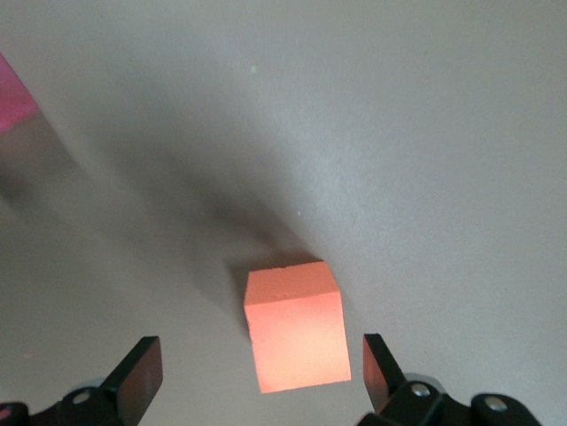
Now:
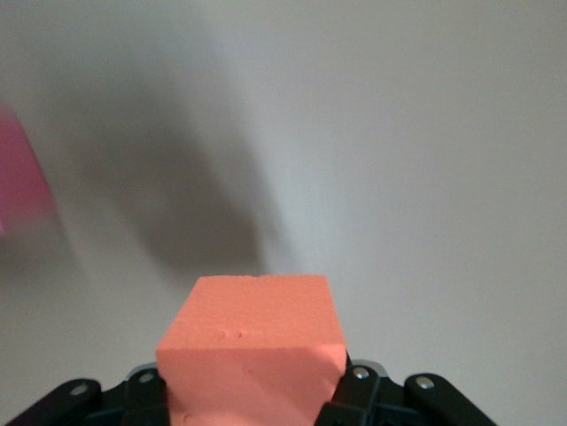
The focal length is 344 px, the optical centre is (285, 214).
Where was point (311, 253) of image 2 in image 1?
[296, 87]
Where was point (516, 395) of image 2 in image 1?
out of view
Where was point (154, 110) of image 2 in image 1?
out of view
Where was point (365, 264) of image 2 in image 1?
[361, 86]
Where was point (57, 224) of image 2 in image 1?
[36, 118]
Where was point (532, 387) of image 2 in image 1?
out of view
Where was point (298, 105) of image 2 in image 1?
out of view
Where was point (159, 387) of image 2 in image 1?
on the gripper
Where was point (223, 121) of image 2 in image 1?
out of view
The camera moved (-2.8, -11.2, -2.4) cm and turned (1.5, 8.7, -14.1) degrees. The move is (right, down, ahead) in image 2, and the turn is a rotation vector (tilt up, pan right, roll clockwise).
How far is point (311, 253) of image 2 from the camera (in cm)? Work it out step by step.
Match in image 1: (296, 87)
Lens distortion: small
With the camera's turn undone = (296, 87) rotated by (-1.5, -8.7, 14.1) degrees = (274, 97)
Shift in y = 97 - 253 = -156 px
Pixels from centre = 97 - 214 = -117 px
Depth = (focal length * move down - pixels from centre * move ahead) / shift = (344 * (-11.2) - (-117) * (-2.4)) / (-156) = (-3852.8 - 280.8) / (-156) = -4133.6 / (-156) = 26.5 cm
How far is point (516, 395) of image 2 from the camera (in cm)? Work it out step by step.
Match in image 1: out of view, so can't triangulate
Depth ≈ 31.5 cm
